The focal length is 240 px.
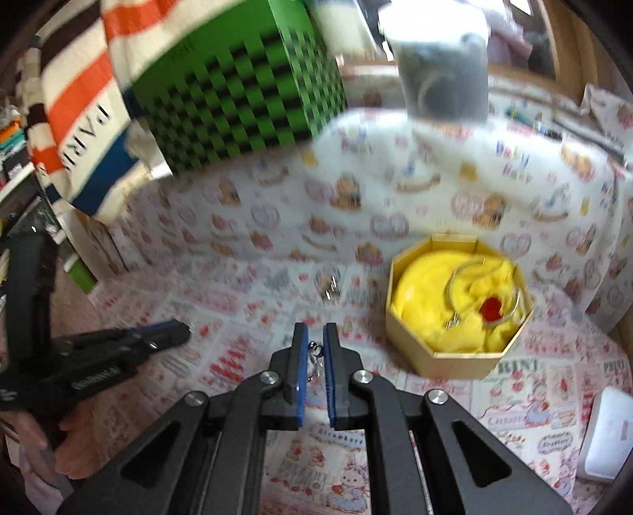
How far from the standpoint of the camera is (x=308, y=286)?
249mm

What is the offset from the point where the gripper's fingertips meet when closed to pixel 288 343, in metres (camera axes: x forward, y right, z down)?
(0.075, -0.024, 0.030)

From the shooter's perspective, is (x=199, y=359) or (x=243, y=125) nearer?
(x=243, y=125)

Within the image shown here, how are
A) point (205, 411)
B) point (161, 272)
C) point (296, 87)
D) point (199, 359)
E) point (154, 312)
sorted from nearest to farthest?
1. point (205, 411)
2. point (296, 87)
3. point (199, 359)
4. point (154, 312)
5. point (161, 272)

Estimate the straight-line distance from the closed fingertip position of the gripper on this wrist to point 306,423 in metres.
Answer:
0.077

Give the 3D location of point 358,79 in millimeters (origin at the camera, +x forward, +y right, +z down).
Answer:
(209, 49, -211)

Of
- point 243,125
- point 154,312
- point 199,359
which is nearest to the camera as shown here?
point 243,125

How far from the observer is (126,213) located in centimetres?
34.4

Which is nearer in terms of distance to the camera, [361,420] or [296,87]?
[361,420]

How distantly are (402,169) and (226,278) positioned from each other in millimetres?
232

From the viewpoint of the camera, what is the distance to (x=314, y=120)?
0.515ft

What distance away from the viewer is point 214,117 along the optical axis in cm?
15.9

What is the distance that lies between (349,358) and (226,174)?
0.713 feet

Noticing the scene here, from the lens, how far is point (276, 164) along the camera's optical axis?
204 millimetres

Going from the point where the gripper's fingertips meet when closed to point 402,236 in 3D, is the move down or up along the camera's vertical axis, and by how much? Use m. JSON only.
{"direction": "up", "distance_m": 0.065}

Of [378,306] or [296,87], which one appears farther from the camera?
[378,306]

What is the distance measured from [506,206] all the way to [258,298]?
0.255 meters

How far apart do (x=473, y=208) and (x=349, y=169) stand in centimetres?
11.2

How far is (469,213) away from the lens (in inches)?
6.84

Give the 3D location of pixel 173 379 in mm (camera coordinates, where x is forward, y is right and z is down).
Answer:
(191, -139, 110)

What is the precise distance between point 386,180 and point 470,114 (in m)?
0.094

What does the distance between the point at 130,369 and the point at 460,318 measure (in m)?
0.232

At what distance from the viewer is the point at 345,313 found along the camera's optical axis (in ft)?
0.701

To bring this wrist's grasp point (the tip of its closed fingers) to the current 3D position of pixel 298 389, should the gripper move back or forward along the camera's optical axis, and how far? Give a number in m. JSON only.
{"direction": "back", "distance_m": 0.055}

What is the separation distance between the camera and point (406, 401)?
70mm

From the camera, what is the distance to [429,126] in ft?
0.464

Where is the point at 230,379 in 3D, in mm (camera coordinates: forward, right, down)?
(187, -73, 97)
